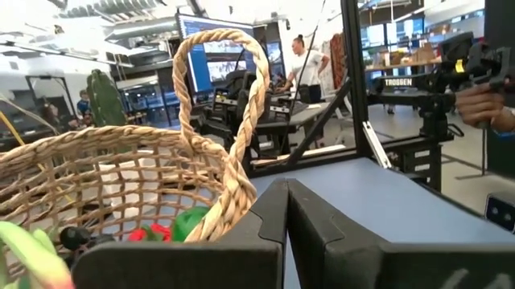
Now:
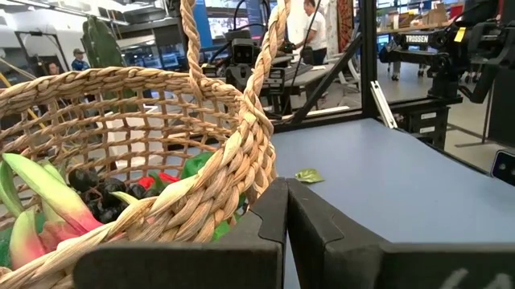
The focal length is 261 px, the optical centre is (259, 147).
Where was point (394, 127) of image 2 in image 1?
[388, 166]
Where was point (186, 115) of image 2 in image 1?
[179, 167]
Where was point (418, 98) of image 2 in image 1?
[410, 136]
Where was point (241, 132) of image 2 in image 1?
[222, 203]
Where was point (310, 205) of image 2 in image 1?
on the gripper
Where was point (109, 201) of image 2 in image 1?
hidden
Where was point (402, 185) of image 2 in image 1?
[397, 230]
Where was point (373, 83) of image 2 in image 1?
[365, 123]
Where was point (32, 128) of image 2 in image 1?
[28, 186]
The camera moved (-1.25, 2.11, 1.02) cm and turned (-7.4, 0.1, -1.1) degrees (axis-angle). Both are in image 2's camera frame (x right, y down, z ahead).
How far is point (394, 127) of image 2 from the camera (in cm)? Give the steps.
Match in image 1: (388, 166)
Lens distortion: small
With the camera's turn undone = (388, 166) rotated by (7.4, -0.1, 1.1) degrees = (387, 135)
Parallax in y = 135 − 127 = 8 px, too small to triangulate
Depth by eye ≈ 64.7 cm
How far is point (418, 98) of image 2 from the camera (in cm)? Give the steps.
Match in image 1: (410, 136)
Lens distortion: small
With the camera's turn undone = (410, 136) rotated by (7.4, -0.1, 1.1) degrees = (412, 105)
Parallax in y = 105 − 98 = 7 px, too small to triangulate
Depth by eye ≈ 79.4 cm
